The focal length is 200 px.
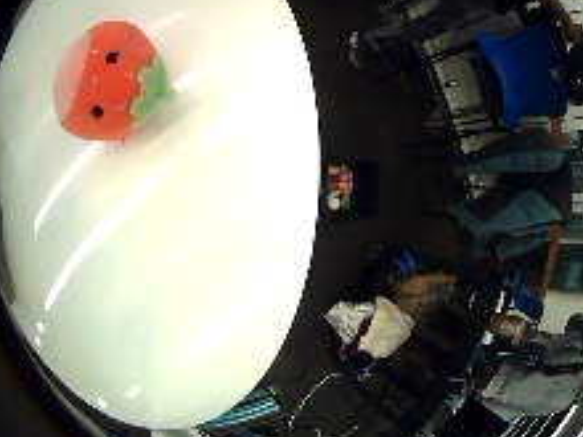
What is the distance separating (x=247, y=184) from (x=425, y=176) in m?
1.621

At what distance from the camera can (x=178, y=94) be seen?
19.1cm

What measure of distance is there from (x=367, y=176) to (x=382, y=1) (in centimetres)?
175.4

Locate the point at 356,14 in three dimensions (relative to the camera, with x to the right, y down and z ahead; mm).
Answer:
(403, -1516, 923)

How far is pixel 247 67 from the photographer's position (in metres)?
0.205

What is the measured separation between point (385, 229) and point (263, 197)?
122.8 cm

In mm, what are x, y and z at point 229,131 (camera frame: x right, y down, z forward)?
(-77, -97, 217)

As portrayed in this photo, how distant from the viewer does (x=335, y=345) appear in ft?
3.792

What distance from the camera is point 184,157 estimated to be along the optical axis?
0.209 meters

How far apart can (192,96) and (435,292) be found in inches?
55.71

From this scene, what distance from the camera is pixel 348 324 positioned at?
1.003 meters

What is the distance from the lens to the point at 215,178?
0.224 m

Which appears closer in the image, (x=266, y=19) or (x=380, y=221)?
(x=266, y=19)

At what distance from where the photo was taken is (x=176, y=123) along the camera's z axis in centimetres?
19.8

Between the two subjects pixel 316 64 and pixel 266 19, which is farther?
pixel 316 64

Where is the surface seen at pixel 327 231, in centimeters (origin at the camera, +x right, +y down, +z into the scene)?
(19.8, 7.9, 112.7)

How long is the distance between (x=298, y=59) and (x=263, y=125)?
0.365ft

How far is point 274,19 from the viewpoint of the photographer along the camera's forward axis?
0.638 feet

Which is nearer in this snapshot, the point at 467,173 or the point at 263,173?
the point at 263,173

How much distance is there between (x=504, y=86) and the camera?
38.9cm

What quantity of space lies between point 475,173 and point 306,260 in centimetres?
106.9
